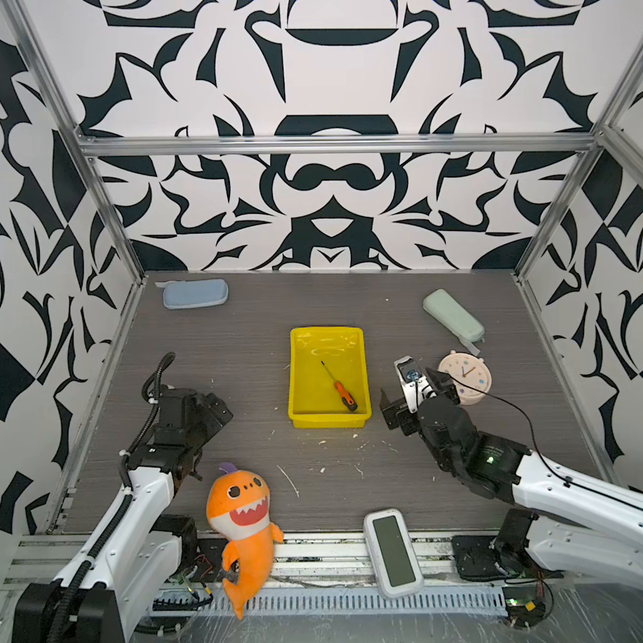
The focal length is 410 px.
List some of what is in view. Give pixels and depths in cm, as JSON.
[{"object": "orange shark plush toy", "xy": [238, 502], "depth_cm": 74.5}]
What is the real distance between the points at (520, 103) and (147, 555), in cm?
111.4
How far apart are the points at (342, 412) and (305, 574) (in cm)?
32.7
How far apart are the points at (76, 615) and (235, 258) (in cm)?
96.7
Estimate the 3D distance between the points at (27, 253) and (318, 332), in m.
0.649
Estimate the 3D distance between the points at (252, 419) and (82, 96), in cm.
81.1
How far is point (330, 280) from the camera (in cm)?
125.7
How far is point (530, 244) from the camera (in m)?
1.197
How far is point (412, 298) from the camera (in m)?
1.169
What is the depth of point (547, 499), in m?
0.523
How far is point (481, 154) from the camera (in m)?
0.994
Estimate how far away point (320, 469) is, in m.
0.865
